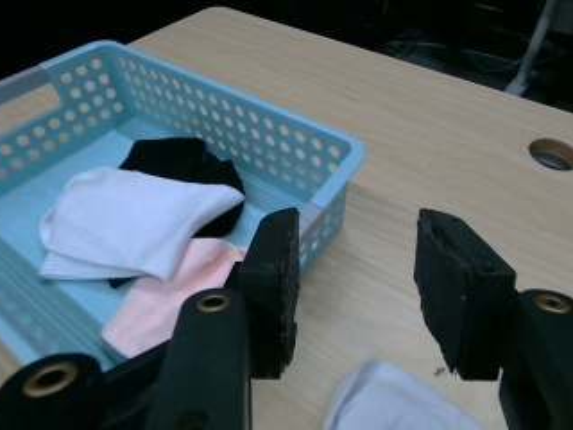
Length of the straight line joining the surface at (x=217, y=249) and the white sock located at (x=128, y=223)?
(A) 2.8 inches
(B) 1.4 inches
A
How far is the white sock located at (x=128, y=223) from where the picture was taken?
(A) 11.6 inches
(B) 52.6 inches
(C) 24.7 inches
A
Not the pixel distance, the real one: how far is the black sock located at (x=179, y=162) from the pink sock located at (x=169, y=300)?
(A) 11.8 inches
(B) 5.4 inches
B
